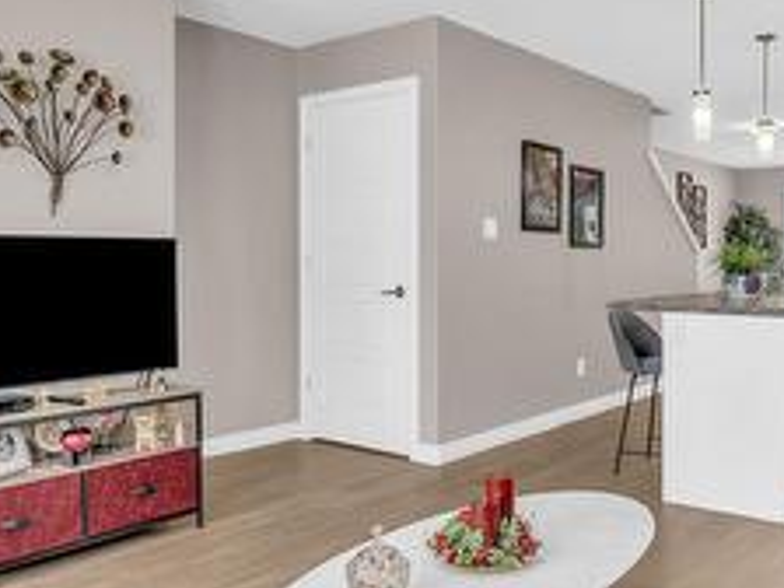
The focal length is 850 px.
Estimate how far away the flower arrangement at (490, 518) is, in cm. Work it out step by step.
Edges: (428, 540), (540, 541)
Actual span ≈ 26.3 cm
Span in the image = √((540 - 428)² + (541 - 540)²) = 112 px
Distance from the camera = focal length · actual span / span in the image = 850 · 26.3 / 112 = 199.6 cm
